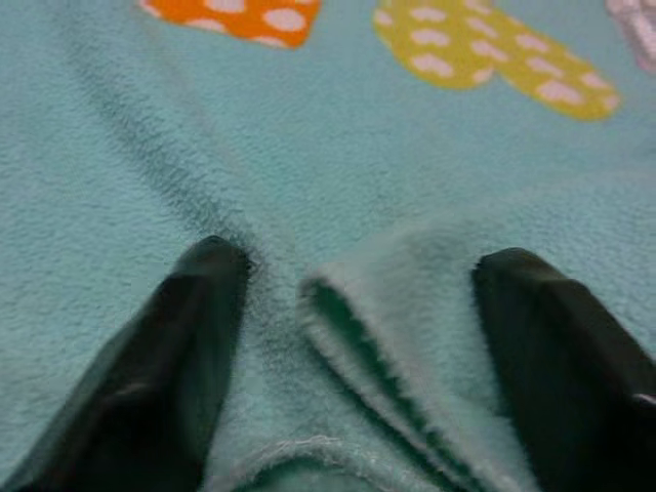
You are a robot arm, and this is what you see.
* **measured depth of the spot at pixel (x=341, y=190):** 114 millimetres
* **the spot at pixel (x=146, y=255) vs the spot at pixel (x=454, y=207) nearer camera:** the spot at pixel (x=146, y=255)
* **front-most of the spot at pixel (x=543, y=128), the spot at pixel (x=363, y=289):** the spot at pixel (x=363, y=289)
